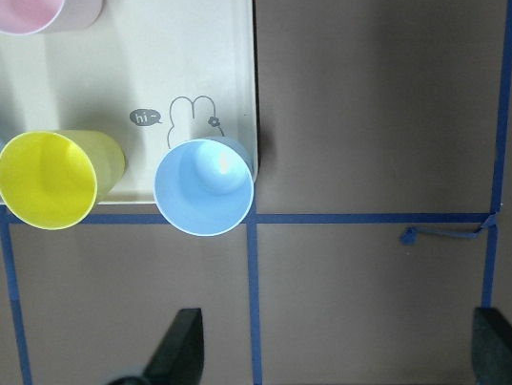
Q: From fingertips to the light blue IKEA cup located at 204,184, what's the distance?
A: approx. 25.9 centimeters
